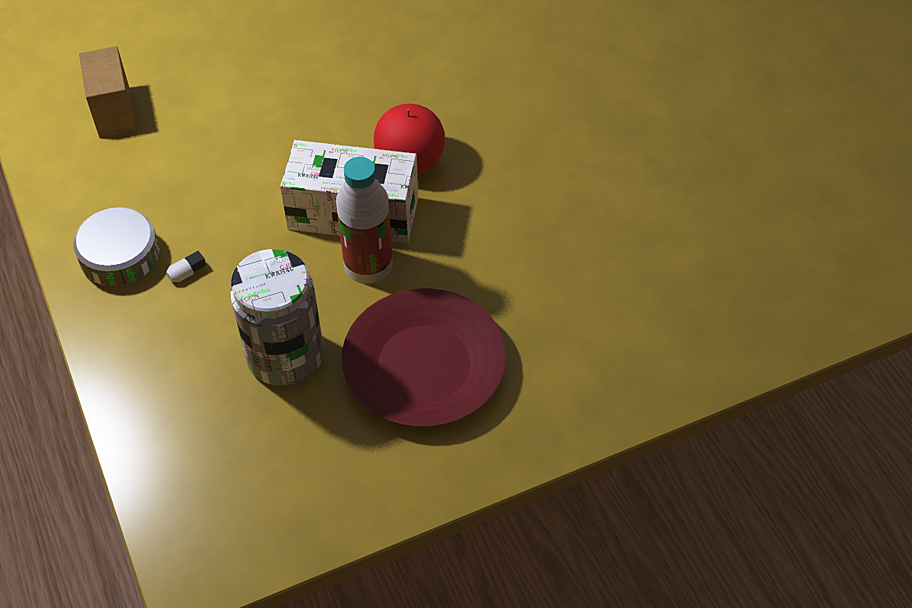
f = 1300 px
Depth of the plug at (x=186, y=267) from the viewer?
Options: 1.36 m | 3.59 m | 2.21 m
1.36 m
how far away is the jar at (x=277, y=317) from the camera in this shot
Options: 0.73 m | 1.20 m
1.20 m
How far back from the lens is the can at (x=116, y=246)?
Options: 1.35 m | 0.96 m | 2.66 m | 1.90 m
1.35 m
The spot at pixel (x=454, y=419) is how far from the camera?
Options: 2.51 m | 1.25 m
1.25 m
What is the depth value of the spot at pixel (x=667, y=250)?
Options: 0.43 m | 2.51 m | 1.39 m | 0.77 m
1.39 m
